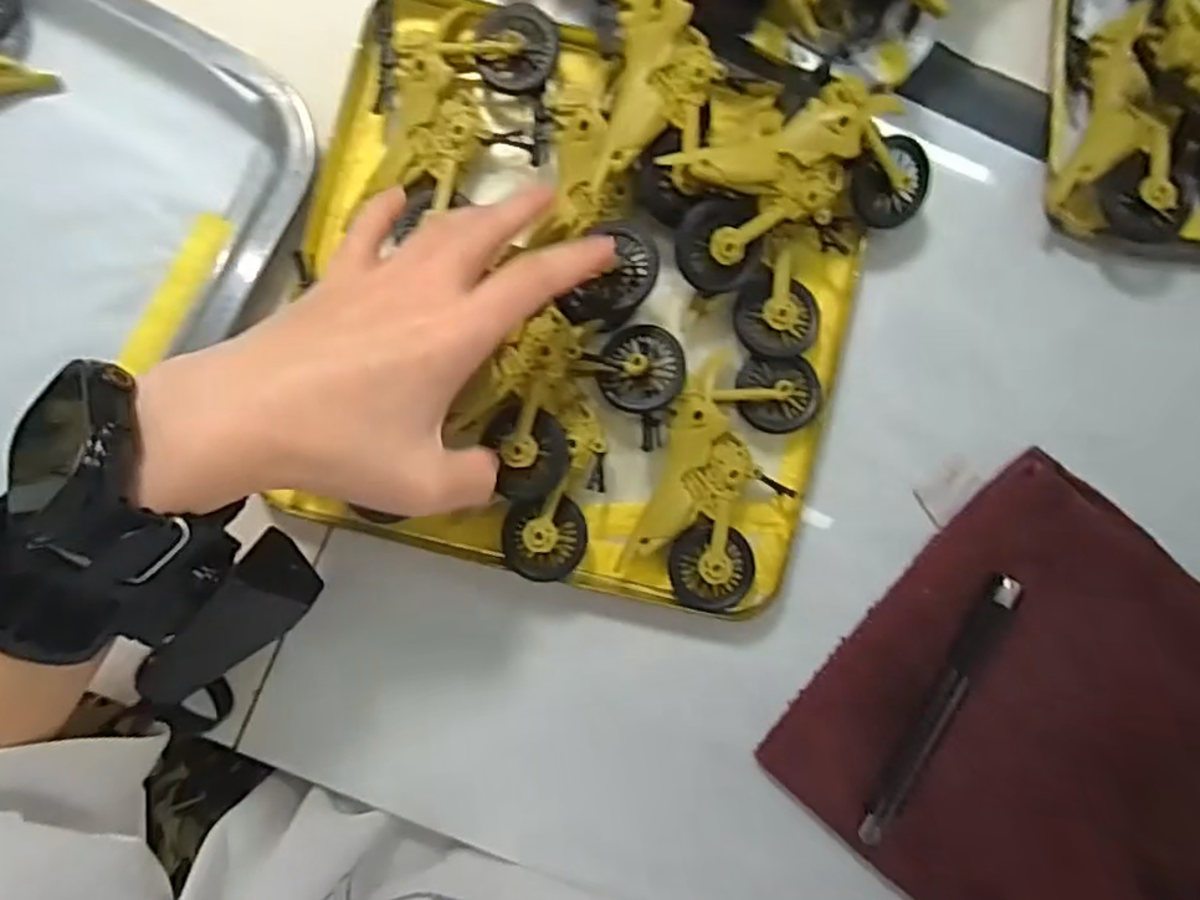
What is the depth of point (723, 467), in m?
0.31
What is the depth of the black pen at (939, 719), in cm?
33.5
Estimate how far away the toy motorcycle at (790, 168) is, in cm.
31.4
